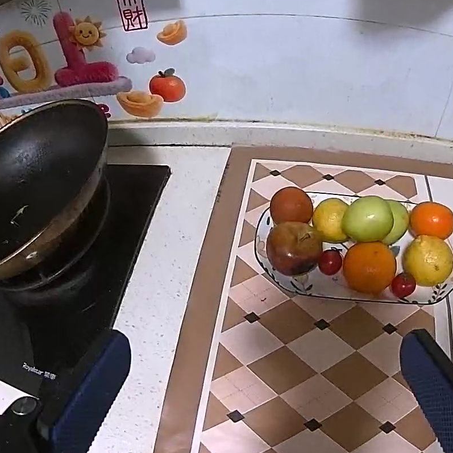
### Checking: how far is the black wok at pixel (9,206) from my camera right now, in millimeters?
444 millimeters

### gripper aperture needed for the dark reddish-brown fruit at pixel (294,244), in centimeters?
6.3 centimeters

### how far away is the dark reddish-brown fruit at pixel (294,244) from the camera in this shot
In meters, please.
0.388 meters

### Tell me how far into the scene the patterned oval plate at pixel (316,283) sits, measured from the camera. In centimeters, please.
41.7 centimeters

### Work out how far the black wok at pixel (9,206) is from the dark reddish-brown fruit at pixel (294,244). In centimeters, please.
44.1 centimeters

